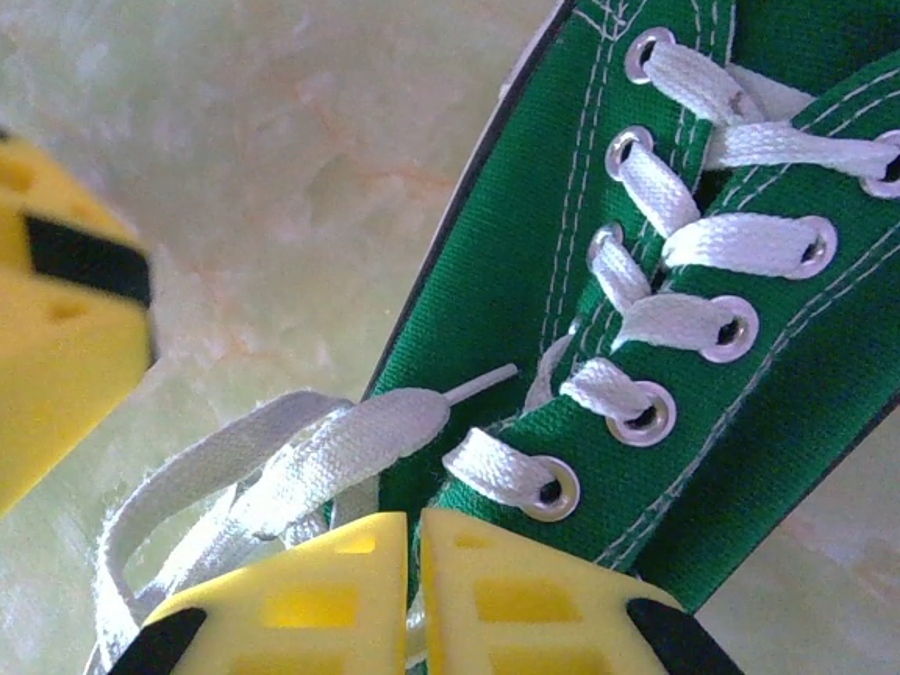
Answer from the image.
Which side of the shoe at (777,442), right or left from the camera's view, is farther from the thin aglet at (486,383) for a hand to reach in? right
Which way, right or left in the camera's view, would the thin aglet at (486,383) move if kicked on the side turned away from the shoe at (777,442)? right
